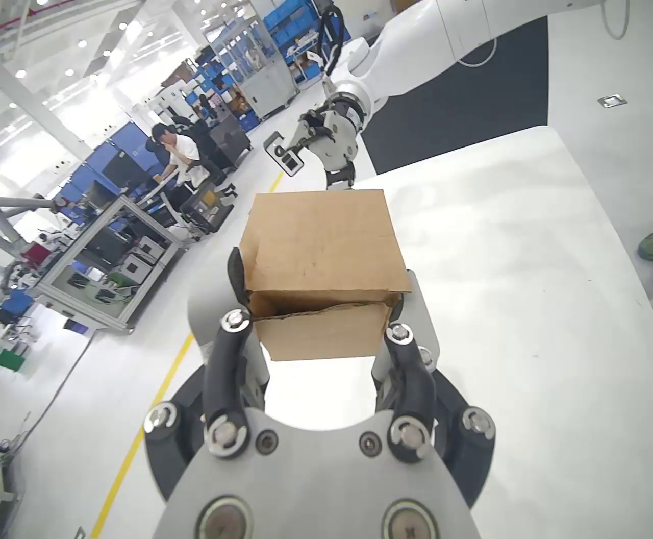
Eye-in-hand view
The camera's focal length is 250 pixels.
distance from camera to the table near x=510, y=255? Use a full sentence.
The distance from the camera to the table near x=510, y=255 is 37.0 cm.
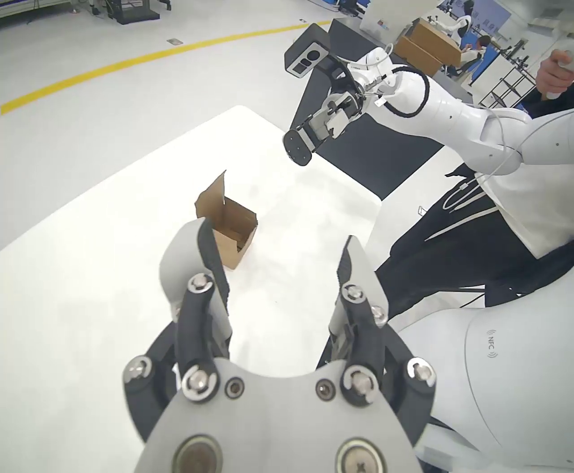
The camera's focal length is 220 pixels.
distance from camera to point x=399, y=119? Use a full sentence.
The distance from the camera to point x=399, y=119 is 39.1 cm.
